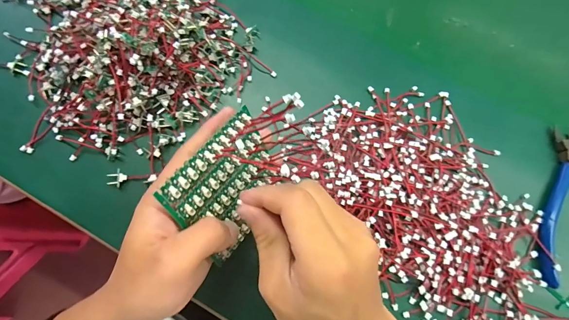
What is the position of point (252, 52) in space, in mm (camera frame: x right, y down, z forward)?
(-33, -109, 329)

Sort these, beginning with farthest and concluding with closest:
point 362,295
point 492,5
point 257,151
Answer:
point 492,5
point 257,151
point 362,295

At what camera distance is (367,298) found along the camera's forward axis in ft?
0.57

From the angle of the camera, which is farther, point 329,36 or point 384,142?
point 329,36

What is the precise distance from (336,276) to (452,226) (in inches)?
6.32

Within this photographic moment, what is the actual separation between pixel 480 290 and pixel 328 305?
0.18m

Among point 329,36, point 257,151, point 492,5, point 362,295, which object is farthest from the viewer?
point 329,36

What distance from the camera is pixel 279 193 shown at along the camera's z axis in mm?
179

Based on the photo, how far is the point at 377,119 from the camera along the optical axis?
30.5cm

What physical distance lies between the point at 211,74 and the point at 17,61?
19.5cm

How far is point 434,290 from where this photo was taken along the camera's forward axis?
0.27m

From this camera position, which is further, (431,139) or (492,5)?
(492,5)

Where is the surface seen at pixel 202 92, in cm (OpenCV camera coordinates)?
(-7.7, -6.3, 30.7)

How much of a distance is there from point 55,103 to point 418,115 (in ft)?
1.11

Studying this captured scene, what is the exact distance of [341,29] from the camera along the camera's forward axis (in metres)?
1.77

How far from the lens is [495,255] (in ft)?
0.89

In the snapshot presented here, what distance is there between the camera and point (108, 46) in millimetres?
280

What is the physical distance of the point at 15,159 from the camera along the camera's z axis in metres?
0.30

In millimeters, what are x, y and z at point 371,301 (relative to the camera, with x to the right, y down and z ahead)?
(48, 78, 180)

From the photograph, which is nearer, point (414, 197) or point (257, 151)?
point (257, 151)

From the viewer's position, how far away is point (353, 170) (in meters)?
0.29

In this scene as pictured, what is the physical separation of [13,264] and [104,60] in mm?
804

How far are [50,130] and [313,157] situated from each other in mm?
243
